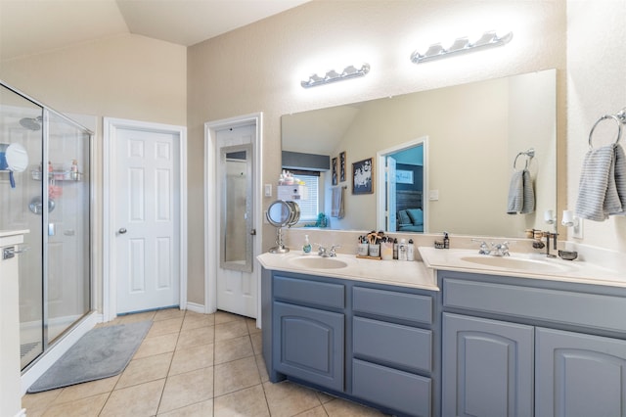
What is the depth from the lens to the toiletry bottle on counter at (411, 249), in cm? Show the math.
Edge pixels: (410, 238), (410, 261)
Real size parallel to the image plane ≈ 16.1 cm
Size in pixels = 261 - 238 = 23 px
Focal length ≈ 250 px
Distance = focal length * real size / size in pixels = 250 * 16.1 / 23 = 175.0 cm
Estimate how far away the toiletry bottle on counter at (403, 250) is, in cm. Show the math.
Edge pixels: (402, 238), (402, 260)
Real size parallel to the image plane ≈ 16.3 cm
Size in pixels = 260 - 238 = 22 px
Distance = focal length * real size / size in pixels = 250 * 16.3 / 22 = 185.2 cm
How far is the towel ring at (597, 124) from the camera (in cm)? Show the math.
Edge pixels: (589, 132), (622, 132)
Real size parallel to the image plane ≈ 15.8 cm
Size in pixels = 622 - 589 = 33 px
Distance = focal length * real size / size in pixels = 250 * 15.8 / 33 = 119.7 cm
